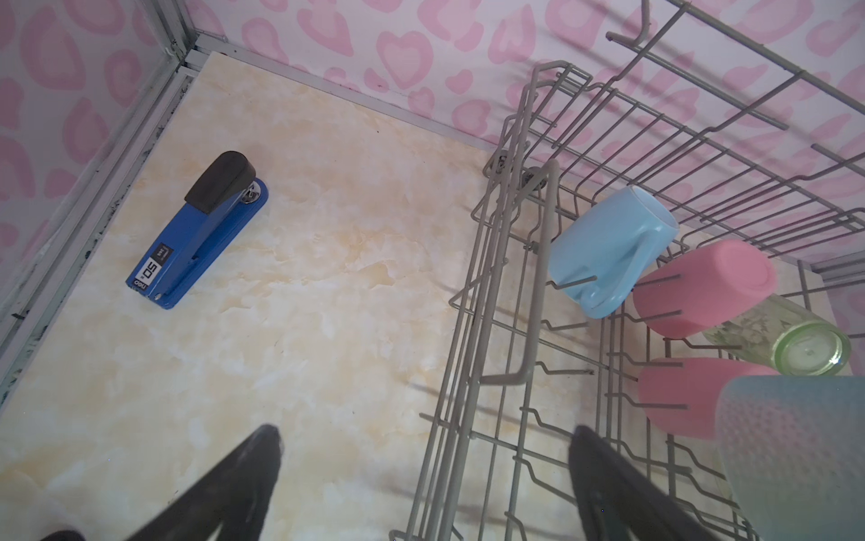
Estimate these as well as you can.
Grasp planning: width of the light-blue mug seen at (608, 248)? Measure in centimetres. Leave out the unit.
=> 7.8
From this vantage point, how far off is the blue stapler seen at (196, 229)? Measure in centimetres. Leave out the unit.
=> 27.3
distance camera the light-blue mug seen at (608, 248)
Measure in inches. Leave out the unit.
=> 11.3
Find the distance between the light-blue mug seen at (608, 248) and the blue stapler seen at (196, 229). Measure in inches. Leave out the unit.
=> 15.0
